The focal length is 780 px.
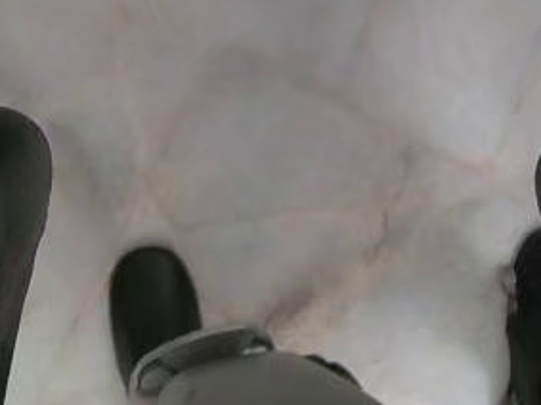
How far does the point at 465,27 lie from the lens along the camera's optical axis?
63.5cm

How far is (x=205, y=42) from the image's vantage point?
1.983 feet

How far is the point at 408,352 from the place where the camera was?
2.076 feet

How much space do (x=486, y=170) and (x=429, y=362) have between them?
0.158 m

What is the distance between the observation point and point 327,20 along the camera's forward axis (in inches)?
24.33

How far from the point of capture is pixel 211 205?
2.001 ft

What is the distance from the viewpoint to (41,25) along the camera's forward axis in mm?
586

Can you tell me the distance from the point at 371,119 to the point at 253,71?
0.336 feet

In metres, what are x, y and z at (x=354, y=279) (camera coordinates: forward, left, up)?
(0.626, -0.066, -0.060)

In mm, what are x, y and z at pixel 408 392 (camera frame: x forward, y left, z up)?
(633, -107, -147)

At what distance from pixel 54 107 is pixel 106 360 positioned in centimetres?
19.6

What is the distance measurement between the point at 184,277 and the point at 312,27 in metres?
0.221

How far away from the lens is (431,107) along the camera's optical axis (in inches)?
24.89

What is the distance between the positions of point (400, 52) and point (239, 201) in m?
0.177

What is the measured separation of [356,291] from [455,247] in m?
0.088

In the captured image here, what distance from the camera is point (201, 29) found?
60.3 centimetres

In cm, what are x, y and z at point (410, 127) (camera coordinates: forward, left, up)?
(63.0, -11.2, 6.1)

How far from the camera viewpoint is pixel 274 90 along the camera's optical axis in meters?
0.614
